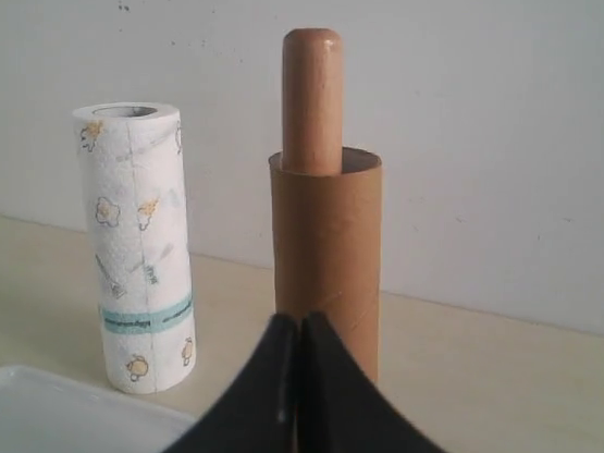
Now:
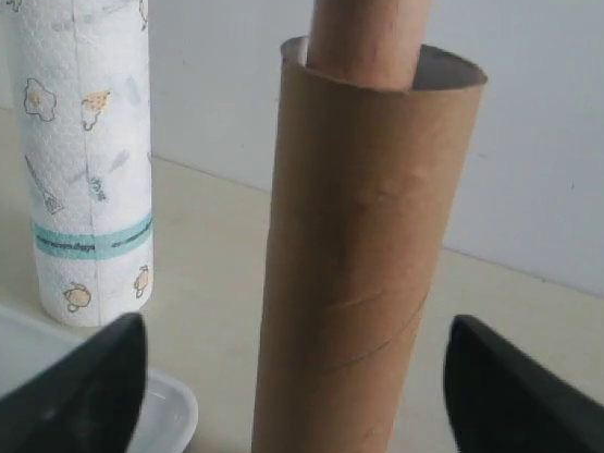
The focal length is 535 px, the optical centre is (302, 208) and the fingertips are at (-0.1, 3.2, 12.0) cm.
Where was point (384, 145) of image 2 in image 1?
[327, 204]
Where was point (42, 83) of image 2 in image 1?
[110, 199]
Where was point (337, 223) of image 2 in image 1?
[310, 251]
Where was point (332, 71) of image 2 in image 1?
[295, 169]
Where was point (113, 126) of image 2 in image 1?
[161, 225]
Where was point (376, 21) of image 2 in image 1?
[312, 139]
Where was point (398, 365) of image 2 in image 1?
[369, 345]
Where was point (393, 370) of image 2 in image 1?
[366, 348]
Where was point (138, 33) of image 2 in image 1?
[175, 156]
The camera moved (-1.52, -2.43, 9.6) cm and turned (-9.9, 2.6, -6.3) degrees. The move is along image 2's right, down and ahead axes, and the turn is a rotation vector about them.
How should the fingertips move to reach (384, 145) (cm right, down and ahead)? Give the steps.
Same point in image 1: (327, 204)
Lens distortion: small
Corrected for the turn = (327, 204) rotated by (9.9, -2.6, 6.3) degrees = (308, 112)
Shift in x = 308 - 384 = -76 px
Pixels from centre = 308 - 302 = 6 px
Depth = (focal length * move right - pixels from centre * move ahead) / shift = (535 * (-1.52) - 6 * 9.6) / (-76) = (-813.2 - 57.6) / (-76) = -870.8 / (-76) = 11.5 cm
Right of the camera = (x - centre x) * depth / focal length = (384 - 302) * 11.5 / 535 = 1.8 cm
Down from the camera = (y - centre y) * depth / focal length = (145 - 208) * 11.5 / 535 = -1.4 cm
Offset = (right, down, depth) - fingertips = (1.8, -1.4, 11.5) - (-0.1, 3.2, 12.0) = (1.9, -4.6, -0.5) cm
If I closed now, would that point be between the fingertips? no
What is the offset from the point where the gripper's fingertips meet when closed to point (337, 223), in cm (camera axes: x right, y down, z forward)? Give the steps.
Same point in image 1: (310, 251)
Lens distortion: small
Corrected for the turn = (310, 251) rotated by (9.9, -2.6, 6.3) degrees = (286, 158)
Shift in y = 158 - 223 = -65 px
Pixels from centre = 158 - 208 = -50 px
Depth = (focal length * move down - pixels from centre * move ahead) / shift = (535 * (-2.43) - (-50) * 9.6) / (-65) = (-1300.05 - (-480)) / (-65) = -820.05 / (-65) = 12.6 cm
Right of the camera = (x - centre x) * depth / focal length = (337 - 302) * 12.6 / 535 = 0.8 cm
Down from the camera = (y - centre y) * depth / focal length = (223 - 208) * 12.6 / 535 = 0.4 cm
Offset = (right, down, depth) - fingertips = (0.8, 0.4, 12.6) - (-0.1, 3.2, 12.0) = (0.9, -2.8, 0.6) cm
If I closed now, would that point be between the fingertips? no
